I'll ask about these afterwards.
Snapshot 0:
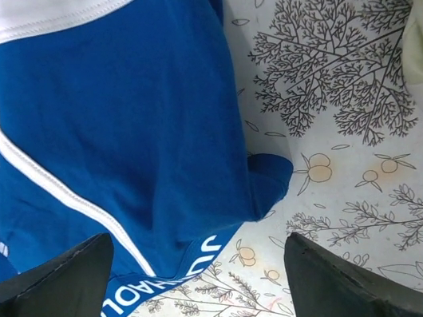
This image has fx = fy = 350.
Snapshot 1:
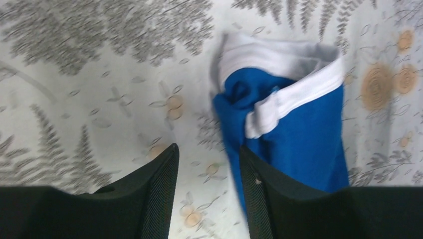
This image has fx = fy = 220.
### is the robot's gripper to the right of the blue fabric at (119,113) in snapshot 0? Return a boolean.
true

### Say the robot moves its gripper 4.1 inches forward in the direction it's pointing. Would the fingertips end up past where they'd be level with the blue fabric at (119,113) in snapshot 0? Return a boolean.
true

